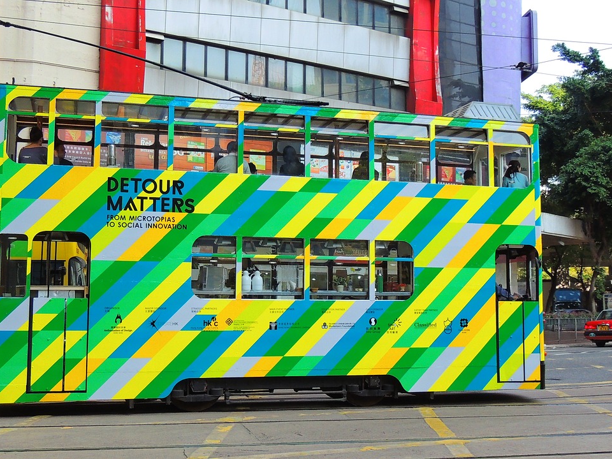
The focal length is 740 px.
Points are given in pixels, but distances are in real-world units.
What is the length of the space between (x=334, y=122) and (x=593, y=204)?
27.0 m

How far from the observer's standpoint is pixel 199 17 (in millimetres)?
24852

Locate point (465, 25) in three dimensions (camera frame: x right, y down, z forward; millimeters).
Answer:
(6853, -8815, 32199)

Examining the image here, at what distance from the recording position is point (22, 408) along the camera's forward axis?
1017cm

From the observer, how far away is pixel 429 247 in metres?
10.7

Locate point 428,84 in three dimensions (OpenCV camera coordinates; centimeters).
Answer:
(491, -581, 2986)

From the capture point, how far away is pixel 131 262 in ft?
31.5

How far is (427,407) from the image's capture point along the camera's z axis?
34.5ft

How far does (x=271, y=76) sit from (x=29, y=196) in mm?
18308

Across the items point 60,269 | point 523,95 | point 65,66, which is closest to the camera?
point 60,269

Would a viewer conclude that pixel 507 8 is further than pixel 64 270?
Yes

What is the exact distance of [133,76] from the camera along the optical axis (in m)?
23.2

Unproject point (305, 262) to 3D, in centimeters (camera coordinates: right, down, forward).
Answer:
(-1, 45, 1012)

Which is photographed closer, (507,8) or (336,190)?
(336,190)

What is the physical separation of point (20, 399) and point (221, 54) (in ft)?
60.3

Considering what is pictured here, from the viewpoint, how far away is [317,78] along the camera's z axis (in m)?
27.8

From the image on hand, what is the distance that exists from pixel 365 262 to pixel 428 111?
2102cm

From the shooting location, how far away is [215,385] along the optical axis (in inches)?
394

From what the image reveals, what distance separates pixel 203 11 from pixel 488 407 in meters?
18.4

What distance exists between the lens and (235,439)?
7.90 m

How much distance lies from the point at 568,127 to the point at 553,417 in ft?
94.6

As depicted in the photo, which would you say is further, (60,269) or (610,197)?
(610,197)

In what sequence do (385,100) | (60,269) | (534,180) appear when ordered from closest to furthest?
(60,269) < (534,180) < (385,100)
